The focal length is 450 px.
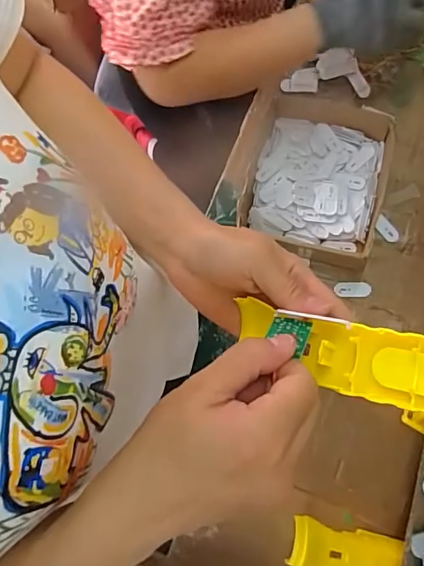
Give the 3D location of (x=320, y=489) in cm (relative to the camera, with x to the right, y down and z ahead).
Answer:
(13.9, 24.6, 58.2)

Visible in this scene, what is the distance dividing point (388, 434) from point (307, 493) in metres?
0.122

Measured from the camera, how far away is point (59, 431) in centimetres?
24.8

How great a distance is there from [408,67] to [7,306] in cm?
64.4

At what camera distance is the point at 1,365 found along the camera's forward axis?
0.728ft

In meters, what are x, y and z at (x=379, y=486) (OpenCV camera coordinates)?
(0.208, 0.238, 0.563)

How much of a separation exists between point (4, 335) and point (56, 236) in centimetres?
5.1

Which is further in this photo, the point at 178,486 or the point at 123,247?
the point at 123,247

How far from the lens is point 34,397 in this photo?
234mm

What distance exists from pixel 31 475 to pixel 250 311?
0.157 m

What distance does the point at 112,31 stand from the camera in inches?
20.29

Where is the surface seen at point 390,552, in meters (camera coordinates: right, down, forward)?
(0.205, 0.293, 0.530)

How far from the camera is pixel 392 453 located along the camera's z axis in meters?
0.562

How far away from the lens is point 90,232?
254mm

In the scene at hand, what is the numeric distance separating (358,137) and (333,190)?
9.3 centimetres

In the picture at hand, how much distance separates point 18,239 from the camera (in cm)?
22.3

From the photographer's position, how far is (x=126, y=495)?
9.54 inches

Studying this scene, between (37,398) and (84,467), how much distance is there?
7.3 centimetres

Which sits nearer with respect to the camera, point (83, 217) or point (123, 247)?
point (83, 217)

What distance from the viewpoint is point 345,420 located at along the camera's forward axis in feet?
1.915
